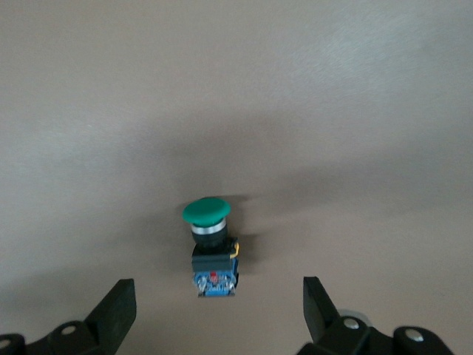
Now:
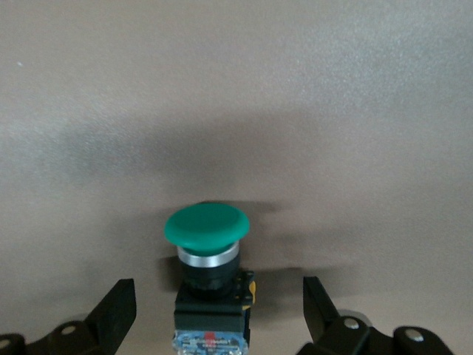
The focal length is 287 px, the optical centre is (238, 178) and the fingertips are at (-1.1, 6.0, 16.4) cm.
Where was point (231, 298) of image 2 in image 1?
[224, 251]
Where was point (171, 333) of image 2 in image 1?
[191, 274]
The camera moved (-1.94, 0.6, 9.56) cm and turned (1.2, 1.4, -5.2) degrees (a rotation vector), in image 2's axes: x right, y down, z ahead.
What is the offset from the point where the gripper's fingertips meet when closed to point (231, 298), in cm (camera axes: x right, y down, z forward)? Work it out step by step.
In image 1: (224, 251)
Lens distortion: small
Corrected for the turn = (224, 251) rotated by (-1.2, -1.4, 5.2) degrees = (210, 256)
Shift in y = 256 − 298 = -42 px
Pixels from centre = 256 − 178 = 78 px
Depth = (focal length × move down − pixels from centre × move ahead) ÷ shift = (287 × 0.6 − 78 × 9.56) ÷ (-42) = (172.2 − 745.68) ÷ (-42) = -573.48 ÷ (-42) = 13.7 cm
Right of the camera = (x − centre x) × depth ÷ focal length = (231 − 238) × 13.7 ÷ 287 = -0.3 cm
Down from the camera = (y − centre y) × depth ÷ focal length = (298 − 178) × 13.7 ÷ 287 = 5.7 cm
From the fingertips = (right, down, depth) − fingertips = (-0.3, 5.7, 13.7) − (-1.1, 6.0, 16.4) = (0.8, -0.3, -2.7) cm
Would the fingertips close on that exact spot? maybe
